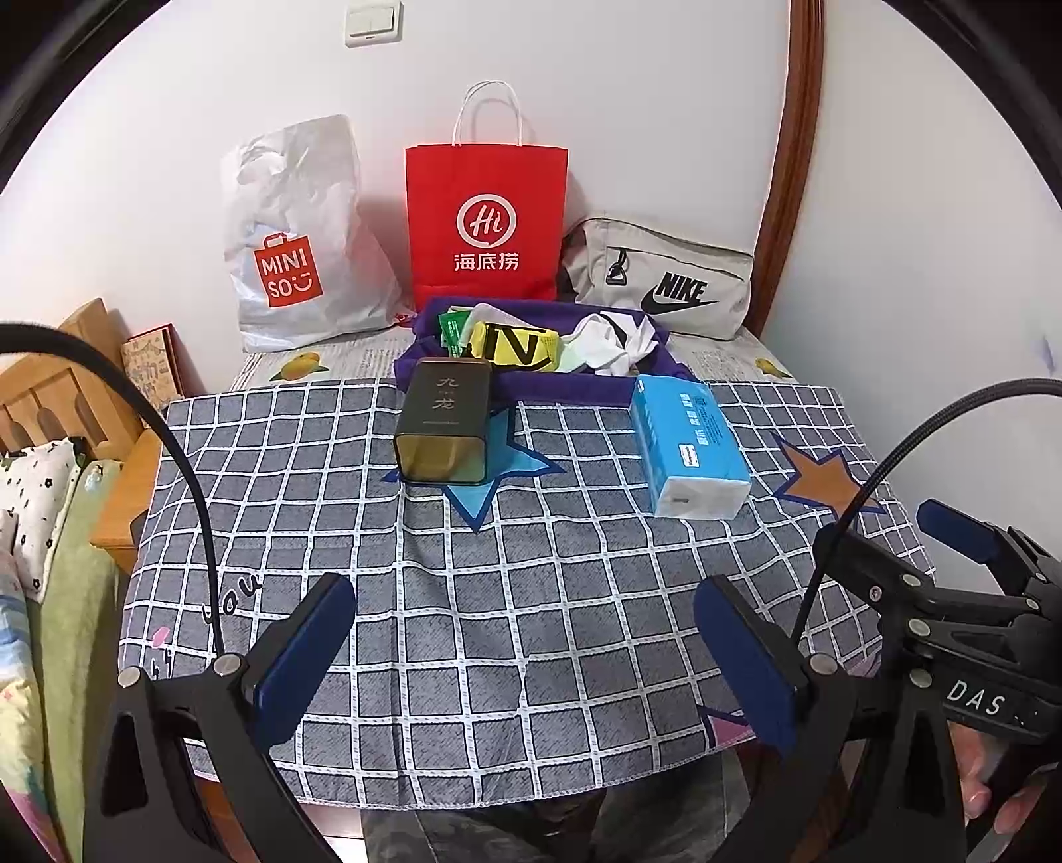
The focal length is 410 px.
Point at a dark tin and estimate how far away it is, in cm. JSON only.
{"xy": [445, 419], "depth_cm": 34.0}
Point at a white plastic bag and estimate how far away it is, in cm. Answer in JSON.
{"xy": [299, 239], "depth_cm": 39.2}
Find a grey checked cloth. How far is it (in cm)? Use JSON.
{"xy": [505, 598], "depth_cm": 29.6}
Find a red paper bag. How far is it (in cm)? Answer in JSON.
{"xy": [486, 226], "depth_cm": 51.3}
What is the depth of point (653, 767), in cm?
21.2
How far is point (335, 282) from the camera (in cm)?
45.5
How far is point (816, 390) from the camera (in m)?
0.527
